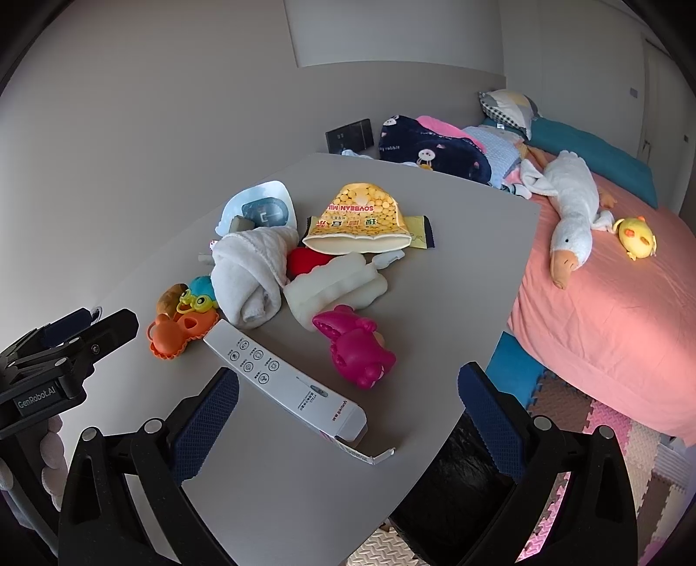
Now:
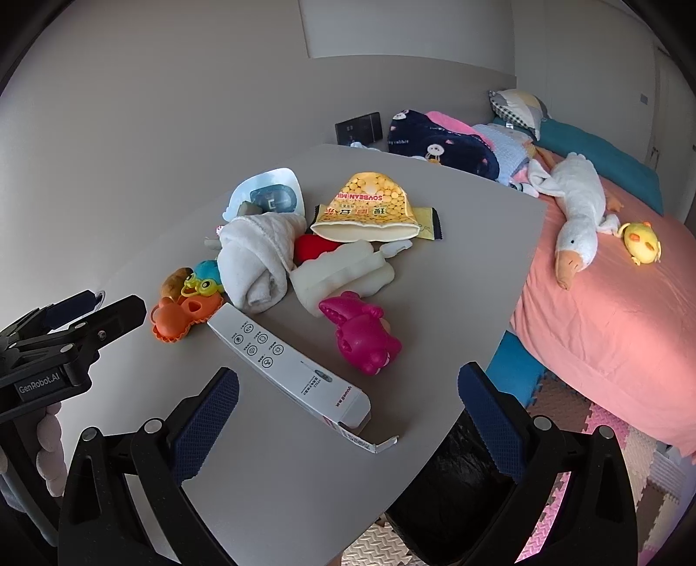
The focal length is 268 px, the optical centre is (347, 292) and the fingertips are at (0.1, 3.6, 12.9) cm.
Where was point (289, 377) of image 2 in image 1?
[285, 392]
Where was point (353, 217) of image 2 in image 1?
[344, 229]
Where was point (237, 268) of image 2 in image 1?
[231, 285]
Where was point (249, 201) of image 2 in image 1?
[241, 215]
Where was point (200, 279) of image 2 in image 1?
[195, 295]
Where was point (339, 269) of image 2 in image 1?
[332, 282]
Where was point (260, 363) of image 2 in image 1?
[257, 380]
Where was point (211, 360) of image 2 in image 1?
[208, 376]
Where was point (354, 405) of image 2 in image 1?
[350, 419]
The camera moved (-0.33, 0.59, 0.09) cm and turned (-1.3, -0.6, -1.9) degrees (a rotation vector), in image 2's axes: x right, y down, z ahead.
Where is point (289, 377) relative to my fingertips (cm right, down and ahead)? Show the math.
In image 1: (285, 392)
Lens distortion: small
Corrected for the turn = (285, 392) rotated by (1.3, 0.6, 1.9) degrees = (285, 383)
Parallax in y = 383 - 377 = 6 px, too small to triangulate
Depth ~ 16.3 cm
Right of the camera ~ -3.7 cm
Down from the camera ~ 5.4 cm
Offset = (right, down, depth) - fingertips = (-3.7, 5.4, 16.3) - (0.1, 3.6, 12.9) = (-3.8, 1.8, 3.4) cm
Between the fingers? no
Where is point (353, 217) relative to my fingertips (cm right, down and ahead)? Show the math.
In image 1: (344, 229)
Lens distortion: small
Corrected for the turn = (344, 229) rotated by (1.3, 0.6, 1.9) degrees = (349, 223)
Parallax in y = 223 - 217 = 6 px, too small to triangulate
Depth ~ 25.4 cm
Right of the camera ~ 0.5 cm
Down from the camera ~ -7.3 cm
Offset = (right, down, depth) - fingertips = (0.5, -7.3, 25.4) - (0.1, 3.6, 12.9) = (0.4, -10.9, 12.5) cm
Between the fingers? no
